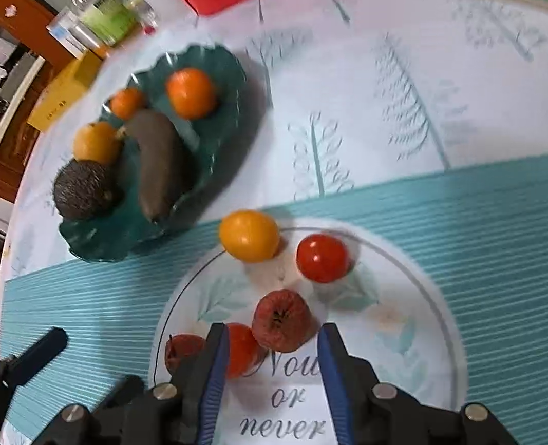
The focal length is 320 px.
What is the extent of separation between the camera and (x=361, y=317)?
0.155 metres

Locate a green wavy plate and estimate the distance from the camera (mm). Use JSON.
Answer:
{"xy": [215, 61], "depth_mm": 267}

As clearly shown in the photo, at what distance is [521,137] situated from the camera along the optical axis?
0.149m

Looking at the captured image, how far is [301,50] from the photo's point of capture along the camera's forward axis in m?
0.254

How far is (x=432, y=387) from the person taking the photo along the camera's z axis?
0.125 meters

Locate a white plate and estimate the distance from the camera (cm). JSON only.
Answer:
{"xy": [400, 344], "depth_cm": 14.1}

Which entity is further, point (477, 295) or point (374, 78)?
point (374, 78)

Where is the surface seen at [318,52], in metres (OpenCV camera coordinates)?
(0.039, -0.150, 0.244)

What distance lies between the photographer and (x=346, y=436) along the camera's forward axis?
6.4cm

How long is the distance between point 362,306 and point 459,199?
8.2 centimetres

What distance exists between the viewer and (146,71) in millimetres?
317

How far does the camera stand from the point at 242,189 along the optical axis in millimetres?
219

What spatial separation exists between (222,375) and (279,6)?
37.3cm

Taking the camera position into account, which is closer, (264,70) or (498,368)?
(498,368)

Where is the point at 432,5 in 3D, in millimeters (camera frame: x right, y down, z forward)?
(148, -211, 218)

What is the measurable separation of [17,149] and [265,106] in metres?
1.402

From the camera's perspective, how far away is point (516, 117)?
15.3 centimetres

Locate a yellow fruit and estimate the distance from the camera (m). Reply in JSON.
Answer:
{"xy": [250, 236], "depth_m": 0.171}

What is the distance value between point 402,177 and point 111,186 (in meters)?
0.231

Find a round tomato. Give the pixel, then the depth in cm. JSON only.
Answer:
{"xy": [322, 257], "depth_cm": 15.4}

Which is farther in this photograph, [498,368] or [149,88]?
[149,88]

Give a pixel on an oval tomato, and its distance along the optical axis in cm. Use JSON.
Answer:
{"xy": [244, 349], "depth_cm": 14.8}
